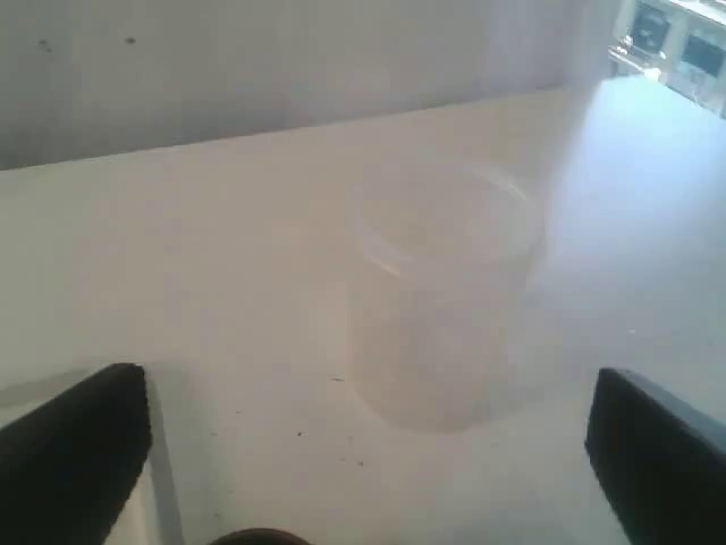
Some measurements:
Q: does the spot at pixel 601,153 exceed 260 mm in distance from the camera
Write 1 for yes and 0 for no.
A: 1
Q: How far into the scene is the spot at pixel 128,471, counting from the camera?
A: 110 mm.
Q: which one is more distant the spot at pixel 94,265 or the spot at pixel 243,506
A: The spot at pixel 94,265.
Q: How far does the spot at pixel 626,109 lie from the point of view of this shot?
A: 735 mm.
